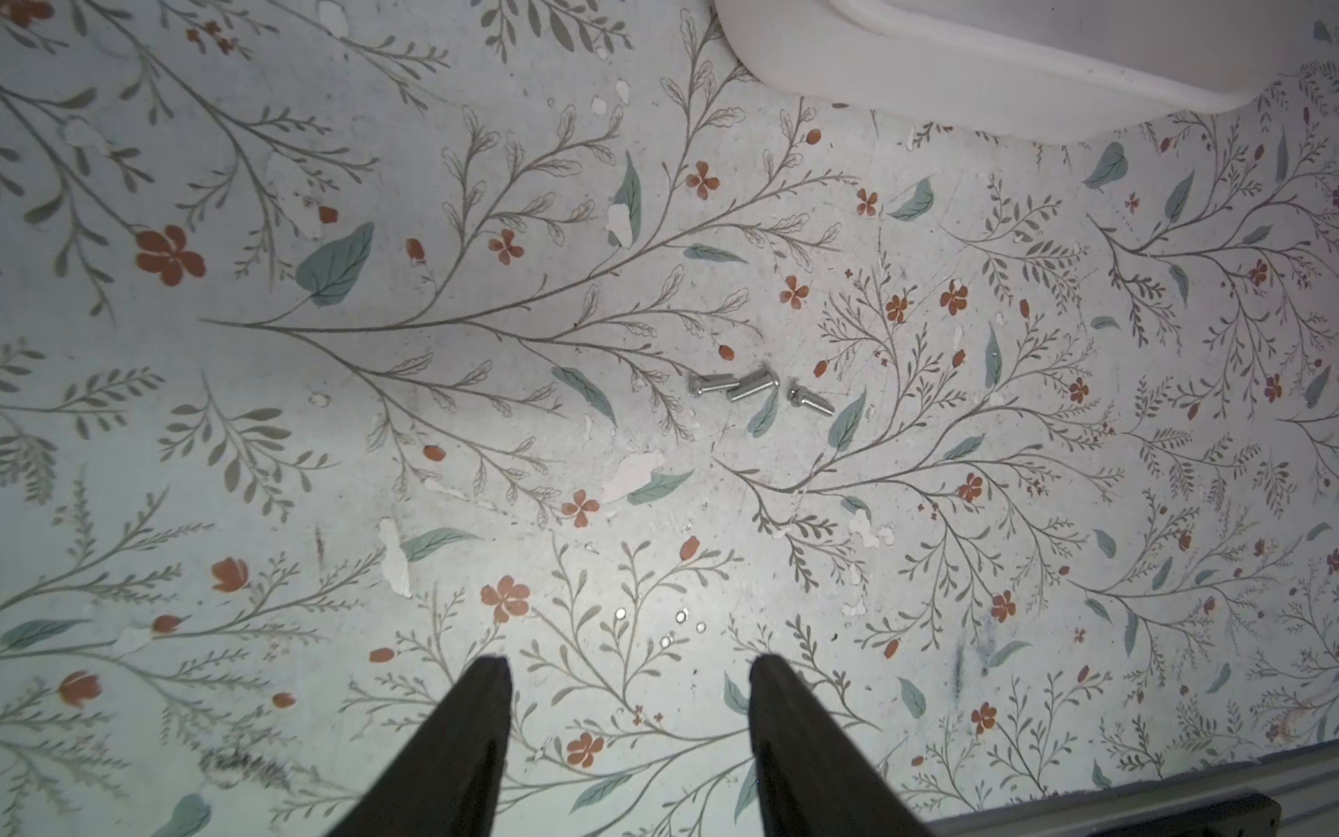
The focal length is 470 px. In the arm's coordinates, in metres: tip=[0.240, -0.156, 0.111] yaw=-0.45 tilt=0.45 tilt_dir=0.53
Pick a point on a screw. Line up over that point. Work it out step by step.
Screw: at (764, 379)
Spot straight below the gripper: (572, 519)
Error right in the picture ≈ 0.085 m
Error up in the picture ≈ 0.053 m
Picture right, in the arm's axes = (cos(yaw), sin(yaw)) = (cos(-0.45), sin(-0.45)) = (0.900, -0.435)
Picture up, in the arm's axes = (-sin(yaw), cos(yaw)) = (0.435, 0.900)
Move = error right * picture right + error up * picture up = 0.085 * (0.900, -0.435) + 0.053 * (0.435, 0.900) = (0.100, 0.011) m
Target = tip + move = (0.240, -0.156) + (0.100, 0.011) = (0.340, -0.145) m
Distance to move = sqrt(0.100^2 + 0.011^2) = 0.101 m
Already lined up (within 0.02 m)? 0.101 >= 0.02, so no
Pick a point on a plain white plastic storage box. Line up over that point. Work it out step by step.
Plain white plastic storage box: at (1053, 71)
Spot straight below the gripper: (572, 519)
Error right in the picture ≈ 0.155 m
Error up in the picture ≈ 0.150 m
Picture right, in the arm's axes = (cos(yaw), sin(yaw)) = (cos(-0.45), sin(-0.45)) = (0.900, -0.435)
Picture up, in the arm's axes = (-sin(yaw), cos(yaw)) = (0.435, 0.900)
Move = error right * picture right + error up * picture up = 0.155 * (0.900, -0.435) + 0.150 * (0.435, 0.900) = (0.205, 0.068) m
Target = tip + move = (0.240, -0.156) + (0.205, 0.068) = (0.445, -0.088) m
Distance to move = sqrt(0.205^2 + 0.068^2) = 0.216 m
Already lined up (within 0.02 m)? 0.216 >= 0.02, so no
